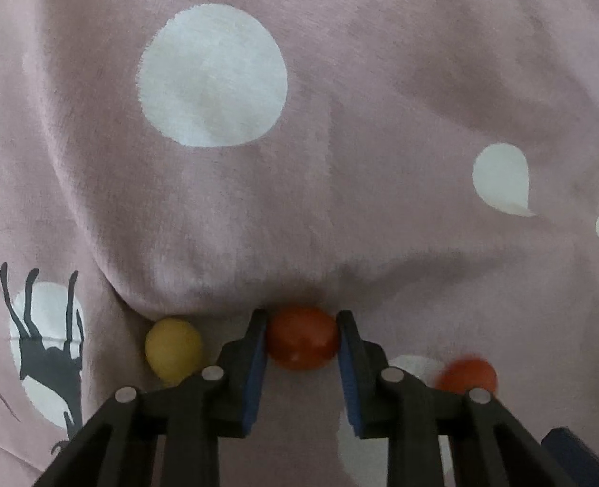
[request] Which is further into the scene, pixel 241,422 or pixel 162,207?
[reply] Pixel 162,207.
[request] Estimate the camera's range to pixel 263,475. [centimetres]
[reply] 9.1 cm.
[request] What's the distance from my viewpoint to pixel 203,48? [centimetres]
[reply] 9.7 cm.
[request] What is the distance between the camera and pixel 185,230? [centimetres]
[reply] 9.8 cm.
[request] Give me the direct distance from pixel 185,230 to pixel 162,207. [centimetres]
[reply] 1.2 cm.
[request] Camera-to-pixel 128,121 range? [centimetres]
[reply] 8.8 cm.
